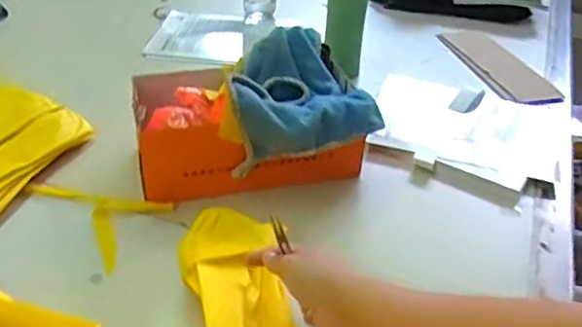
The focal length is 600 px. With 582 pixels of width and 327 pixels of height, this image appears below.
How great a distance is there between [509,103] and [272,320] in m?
0.687

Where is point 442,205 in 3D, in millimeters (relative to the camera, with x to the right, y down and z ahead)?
(212, 59, 837)

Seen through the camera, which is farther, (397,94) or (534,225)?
(397,94)

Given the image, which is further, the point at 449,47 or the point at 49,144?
the point at 449,47

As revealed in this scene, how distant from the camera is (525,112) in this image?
1.085 m

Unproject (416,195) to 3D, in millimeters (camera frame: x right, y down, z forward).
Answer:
(179, 45, 853)

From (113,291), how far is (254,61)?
0.377 m

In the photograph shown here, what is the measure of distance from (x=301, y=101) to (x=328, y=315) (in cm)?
36.4

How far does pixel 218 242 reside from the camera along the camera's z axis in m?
0.665

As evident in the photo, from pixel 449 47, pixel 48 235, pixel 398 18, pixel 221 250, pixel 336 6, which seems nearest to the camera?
pixel 221 250

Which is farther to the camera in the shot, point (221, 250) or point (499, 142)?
point (499, 142)

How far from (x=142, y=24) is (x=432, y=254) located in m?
0.908

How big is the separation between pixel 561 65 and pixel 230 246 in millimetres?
937

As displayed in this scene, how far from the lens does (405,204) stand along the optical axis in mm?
844

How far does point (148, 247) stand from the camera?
71.3cm

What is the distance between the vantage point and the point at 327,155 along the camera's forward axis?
2.662 ft

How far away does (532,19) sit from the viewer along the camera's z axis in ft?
4.710

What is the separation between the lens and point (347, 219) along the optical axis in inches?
33.00

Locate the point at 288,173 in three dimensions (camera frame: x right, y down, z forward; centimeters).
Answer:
(-0.3, 1.4, 81.1)

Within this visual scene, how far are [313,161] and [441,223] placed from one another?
199 millimetres

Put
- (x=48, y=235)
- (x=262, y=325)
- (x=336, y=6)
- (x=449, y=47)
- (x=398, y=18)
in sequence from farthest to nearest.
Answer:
(x=398, y=18) > (x=449, y=47) > (x=336, y=6) > (x=48, y=235) > (x=262, y=325)

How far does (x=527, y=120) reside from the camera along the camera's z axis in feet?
3.603

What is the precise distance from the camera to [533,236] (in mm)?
784
